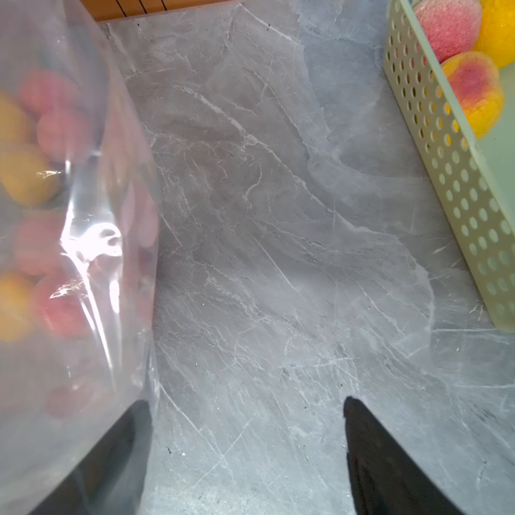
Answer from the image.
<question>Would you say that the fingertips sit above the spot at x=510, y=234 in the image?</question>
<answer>no</answer>
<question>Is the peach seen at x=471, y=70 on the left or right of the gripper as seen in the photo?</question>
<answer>right</answer>
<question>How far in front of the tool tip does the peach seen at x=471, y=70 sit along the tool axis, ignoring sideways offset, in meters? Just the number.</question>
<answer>0.195</answer>
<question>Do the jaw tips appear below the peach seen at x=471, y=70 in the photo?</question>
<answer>yes</answer>
